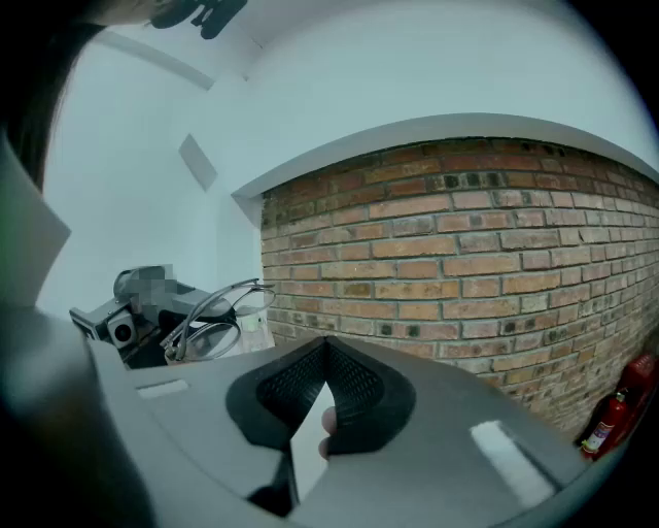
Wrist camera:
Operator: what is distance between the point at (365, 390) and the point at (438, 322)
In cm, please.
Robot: 42.3 cm.
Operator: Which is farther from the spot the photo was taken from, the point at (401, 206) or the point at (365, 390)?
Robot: The point at (401, 206).
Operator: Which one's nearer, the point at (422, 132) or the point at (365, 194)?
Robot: The point at (422, 132).
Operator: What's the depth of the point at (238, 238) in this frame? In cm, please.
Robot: 59.1 cm.
